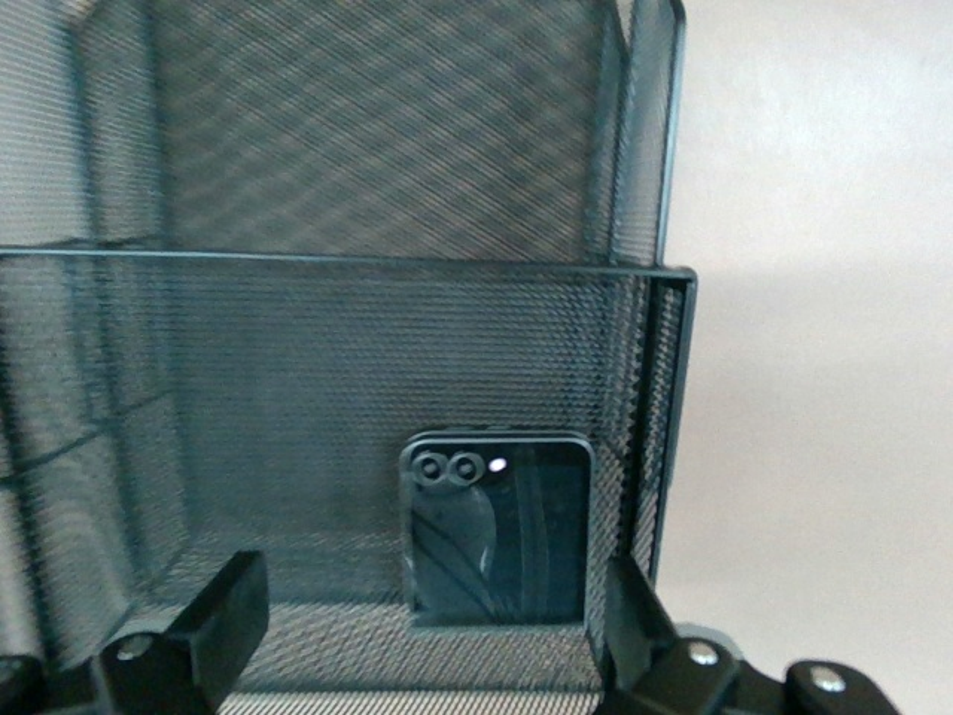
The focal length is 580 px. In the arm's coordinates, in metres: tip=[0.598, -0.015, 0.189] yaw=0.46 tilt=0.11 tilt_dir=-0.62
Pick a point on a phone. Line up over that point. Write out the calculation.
Phone: at (495, 498)
Where the gripper would land: (442, 492)
Error right in the image ~ 0.020 m
Error up in the image ~ -0.003 m
Image right, in the arm's axes = (cos(yaw), sin(yaw)) = (cos(0.46), sin(0.46)) = (0.896, 0.444)
Image up, in the arm's axes = (-sin(yaw), cos(yaw)) = (-0.444, 0.896)
Move = error right * image right + error up * image up = 0.020 * (0.896, 0.444) + (-0.003) * (-0.444, 0.896) = (0.019, 0.006) m
New position = tip + move = (0.598, -0.015) + (0.019, 0.006) = (0.617, -0.009) m
Distance to move = sqrt(0.019**2 + 0.006**2) = 0.01992 m
Lined up to begin with (within 0.02 m)? 0.01992 < 0.02, so yes
